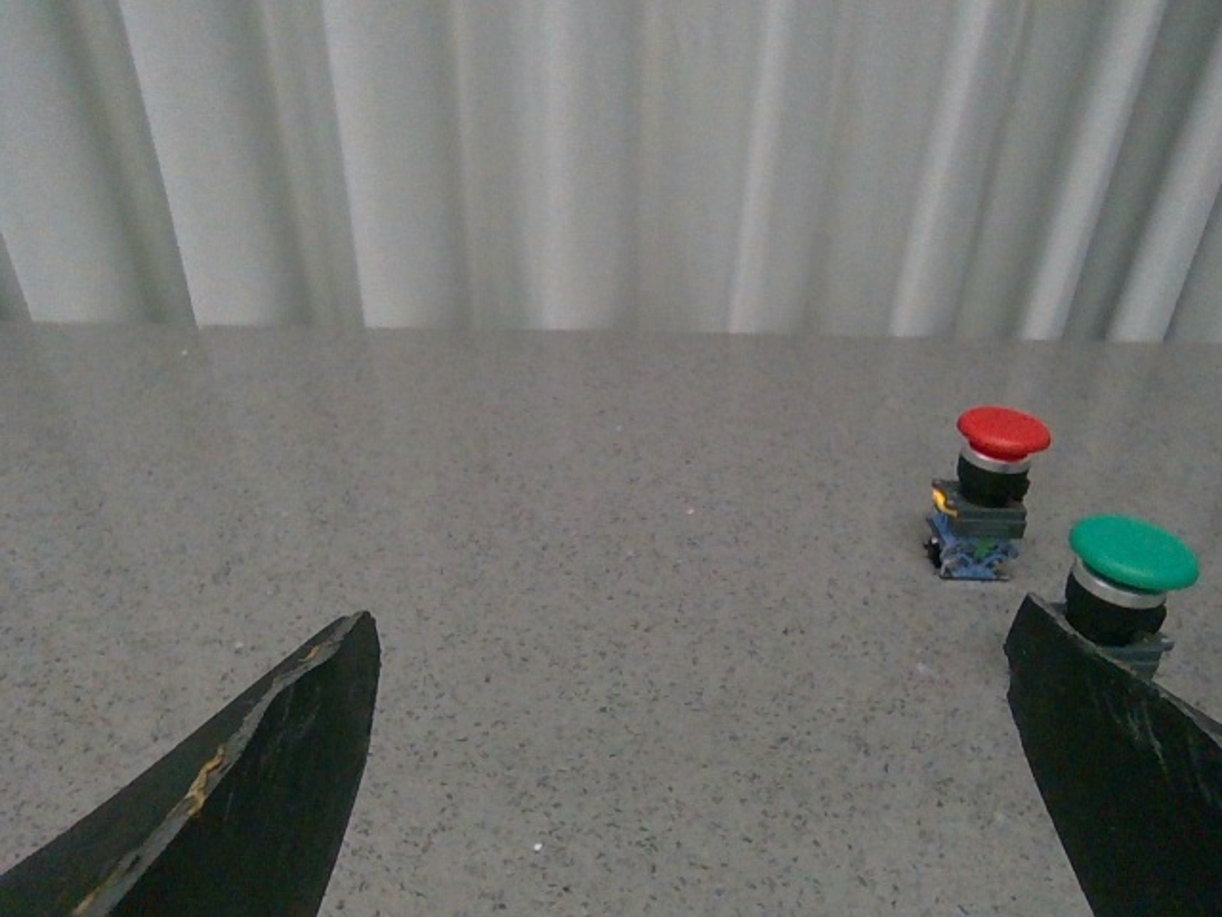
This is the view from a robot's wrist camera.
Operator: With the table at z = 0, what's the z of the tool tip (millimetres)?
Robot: The drop is 152 millimetres.
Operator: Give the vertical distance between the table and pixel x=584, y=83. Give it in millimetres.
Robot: It's 198 millimetres up.
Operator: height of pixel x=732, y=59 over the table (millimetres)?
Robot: It's 215 millimetres up.
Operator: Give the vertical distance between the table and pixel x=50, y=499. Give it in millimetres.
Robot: It's 0 millimetres up.
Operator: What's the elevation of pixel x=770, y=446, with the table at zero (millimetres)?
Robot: Its height is 0 millimetres.
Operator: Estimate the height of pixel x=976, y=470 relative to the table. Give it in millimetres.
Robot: It's 56 millimetres up.
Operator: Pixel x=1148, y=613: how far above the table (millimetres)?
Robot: Its height is 55 millimetres.
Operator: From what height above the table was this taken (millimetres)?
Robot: The camera is at 220 millimetres.
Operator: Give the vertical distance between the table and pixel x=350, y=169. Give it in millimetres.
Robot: It's 135 millimetres up.
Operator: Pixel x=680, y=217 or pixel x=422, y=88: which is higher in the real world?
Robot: Pixel x=422, y=88 is higher.
